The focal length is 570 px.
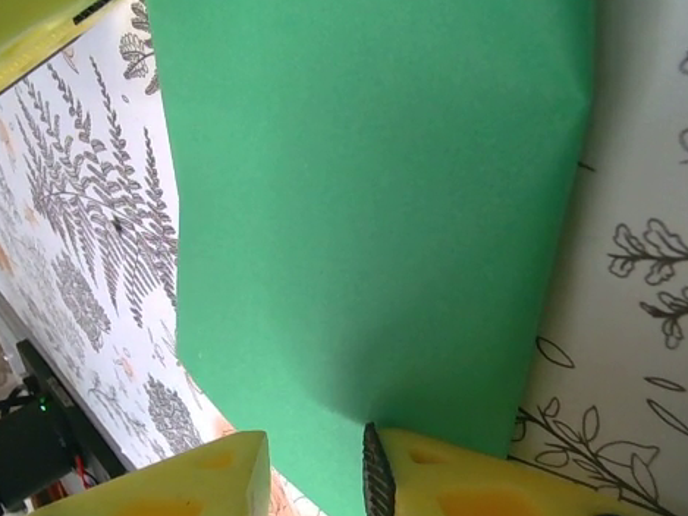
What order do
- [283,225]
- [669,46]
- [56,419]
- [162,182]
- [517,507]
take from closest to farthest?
[669,46] < [517,507] < [283,225] < [162,182] < [56,419]

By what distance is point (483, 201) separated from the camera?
7.2cm

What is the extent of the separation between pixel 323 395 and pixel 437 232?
0.169 feet

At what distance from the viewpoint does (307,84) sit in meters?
0.086

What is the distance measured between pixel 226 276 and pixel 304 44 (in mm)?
62

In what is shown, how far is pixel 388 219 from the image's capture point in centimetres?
8.5

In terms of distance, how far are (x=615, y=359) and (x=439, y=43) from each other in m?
0.042

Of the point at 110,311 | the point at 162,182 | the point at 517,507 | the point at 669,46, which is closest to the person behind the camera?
the point at 669,46

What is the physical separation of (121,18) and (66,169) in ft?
0.312

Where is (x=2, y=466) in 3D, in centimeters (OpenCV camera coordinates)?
(-23.7, 14.5, 38.7)

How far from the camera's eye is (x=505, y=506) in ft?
0.239

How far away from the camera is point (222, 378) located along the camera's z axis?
0.150m

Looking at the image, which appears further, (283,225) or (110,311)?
(110,311)

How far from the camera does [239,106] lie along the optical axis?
10.0cm

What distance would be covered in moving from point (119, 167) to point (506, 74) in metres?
0.127

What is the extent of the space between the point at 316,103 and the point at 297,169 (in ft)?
0.044

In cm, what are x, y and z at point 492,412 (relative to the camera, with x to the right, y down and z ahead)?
(2.2, 2.3, 8.6)

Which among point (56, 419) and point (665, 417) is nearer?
point (665, 417)

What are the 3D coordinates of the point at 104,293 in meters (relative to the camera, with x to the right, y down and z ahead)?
(-0.097, 0.015, 0.228)

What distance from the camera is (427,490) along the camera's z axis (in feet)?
0.232

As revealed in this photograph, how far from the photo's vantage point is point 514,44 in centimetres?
6.1

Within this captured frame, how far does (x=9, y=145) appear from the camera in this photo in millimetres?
255

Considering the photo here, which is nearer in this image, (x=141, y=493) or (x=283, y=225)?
(x=141, y=493)
